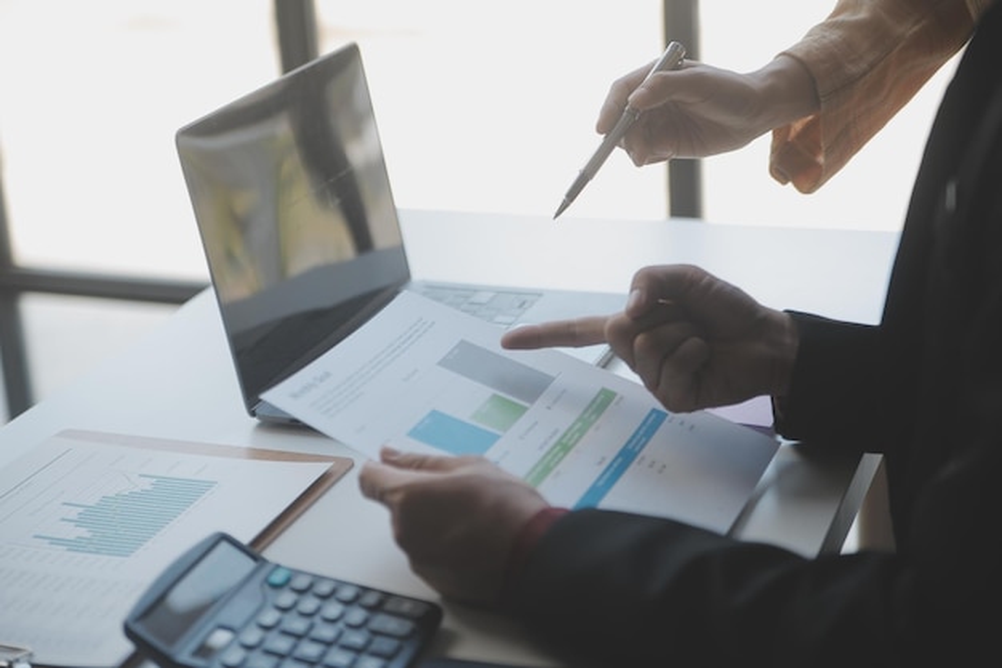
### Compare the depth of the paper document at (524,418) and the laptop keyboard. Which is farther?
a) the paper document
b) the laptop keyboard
b)

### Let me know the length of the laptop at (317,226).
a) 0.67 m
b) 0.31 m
b)

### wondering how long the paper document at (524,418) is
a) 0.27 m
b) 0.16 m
a)

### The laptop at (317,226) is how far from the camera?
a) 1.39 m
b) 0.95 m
a)

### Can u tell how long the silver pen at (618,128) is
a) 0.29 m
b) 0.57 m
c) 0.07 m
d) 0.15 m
d)

